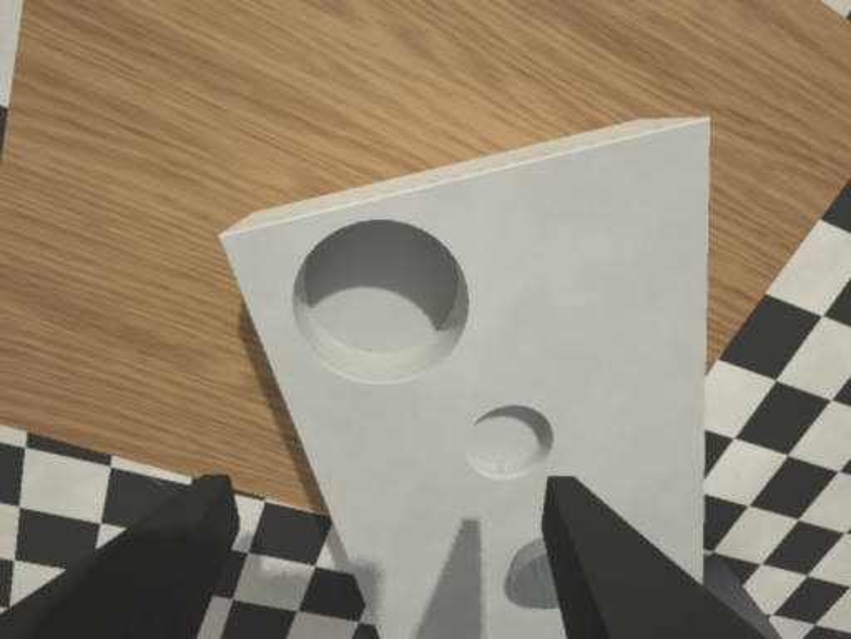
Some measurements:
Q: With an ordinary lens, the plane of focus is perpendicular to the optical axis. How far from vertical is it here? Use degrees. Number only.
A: 67
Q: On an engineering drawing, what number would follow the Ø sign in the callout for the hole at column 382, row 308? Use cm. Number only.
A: 5
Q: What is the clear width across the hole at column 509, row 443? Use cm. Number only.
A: 3
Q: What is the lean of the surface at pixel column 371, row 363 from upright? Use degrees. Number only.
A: 0
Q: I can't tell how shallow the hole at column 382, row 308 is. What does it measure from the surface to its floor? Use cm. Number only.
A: 2
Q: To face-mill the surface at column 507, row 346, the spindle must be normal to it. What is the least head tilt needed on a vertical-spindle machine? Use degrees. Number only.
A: 0
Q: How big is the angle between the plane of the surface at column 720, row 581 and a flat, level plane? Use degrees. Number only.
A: 84
